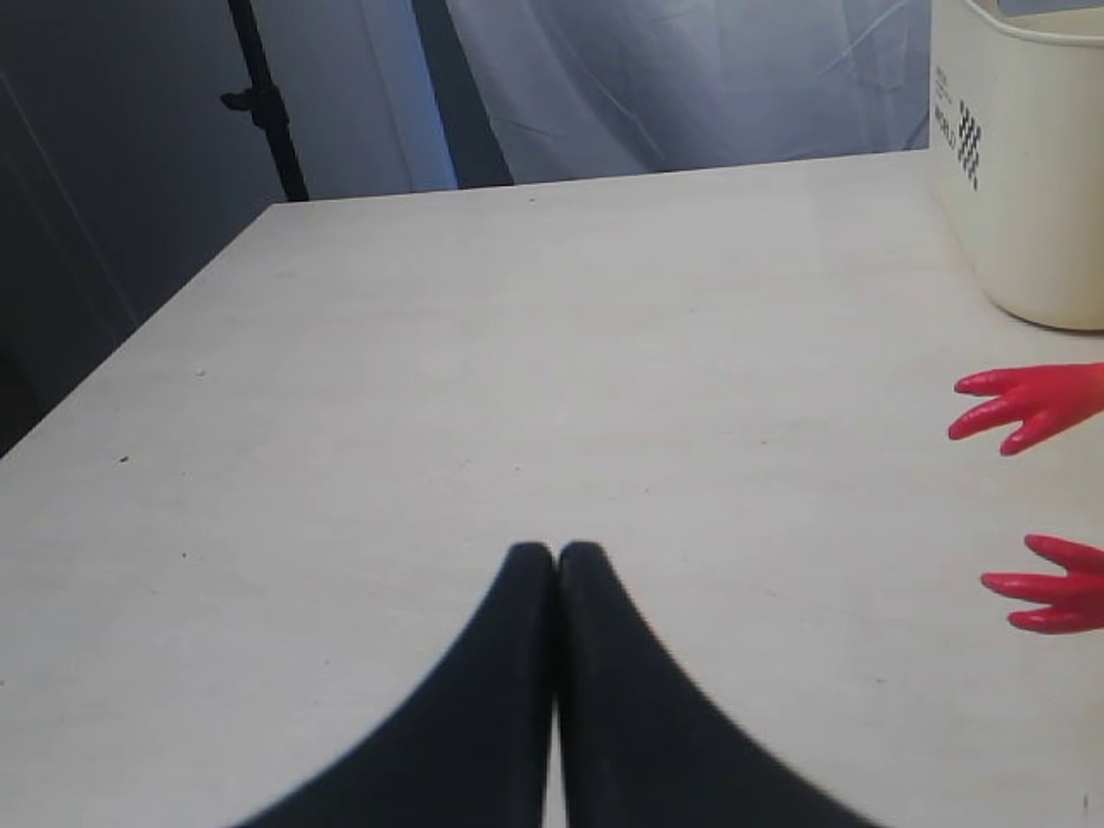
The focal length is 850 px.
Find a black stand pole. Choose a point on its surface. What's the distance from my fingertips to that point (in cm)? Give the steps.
Where the fingertips would meet: at (562, 600), depth ≈ 12.0 cm
Black stand pole: at (263, 99), depth ≈ 78.4 cm
Ahead = object depth - fingertip depth = 78.4 - 12.0 = 66.4 cm
Right of the fingertips ≈ -26.5 cm
Down from the fingertips ≈ -28.4 cm
Distance = sqrt(ahead^2 + right^2 + down^2) = sqrt(66.4^2 + (-26.5)^2 + (-28.4)^2) = 76.9 cm
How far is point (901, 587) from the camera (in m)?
0.31
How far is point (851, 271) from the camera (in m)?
0.50
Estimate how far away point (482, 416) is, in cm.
44.3
